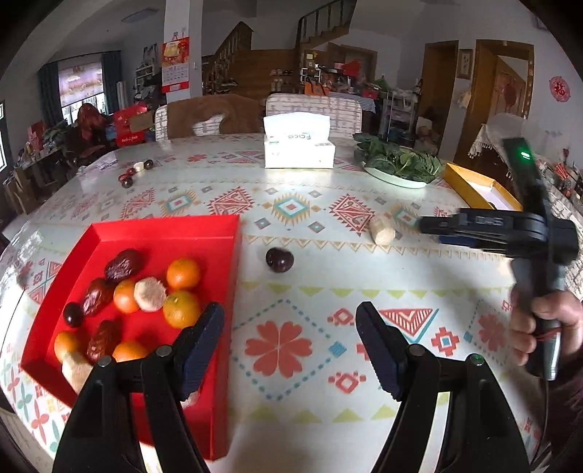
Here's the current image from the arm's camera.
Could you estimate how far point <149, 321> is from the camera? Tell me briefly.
Depth: 17.3 centimeters.

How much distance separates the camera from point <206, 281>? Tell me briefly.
The depth is 21.6 centimeters.

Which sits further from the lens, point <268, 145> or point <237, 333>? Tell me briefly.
Point <268, 145>.

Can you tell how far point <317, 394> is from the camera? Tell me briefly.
It's roughly 14.3 centimeters from the lens.

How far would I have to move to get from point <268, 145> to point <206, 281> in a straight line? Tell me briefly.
Roughly 28.8 centimeters.

